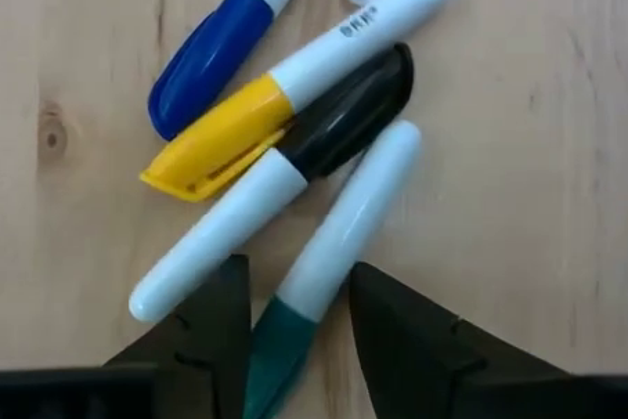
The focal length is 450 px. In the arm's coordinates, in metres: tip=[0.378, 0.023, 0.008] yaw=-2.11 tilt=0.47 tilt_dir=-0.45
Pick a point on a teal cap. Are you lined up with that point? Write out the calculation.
Teal cap: pixel (284, 350)
Spot straight below the gripper: (306, 279)
Offset right in the image ≈ -0.006 m
Offset up in the image ≈ -0.014 m
Image right, in the arm's axes = (cos(yaw), sin(yaw)) = (cos(-2.11), sin(-2.11)) = (-0.513, -0.858)
Image up, in the arm's axes = (-sin(yaw), cos(yaw)) = (0.858, -0.513)
Move = offset right · image right + offset up · image up = -0.006 · (-0.513, -0.858) + (-0.014) · (0.858, -0.513) = (-0.009, 0.012) m
Target = tip + move = (0.378, 0.023) + (-0.009, 0.012) = (0.369, 0.035) m
Distance to move = √((-0.009)² + 0.012²) = 0.015 m
Lined up (within 0.02 m)? 0.015 < 0.02, so yes
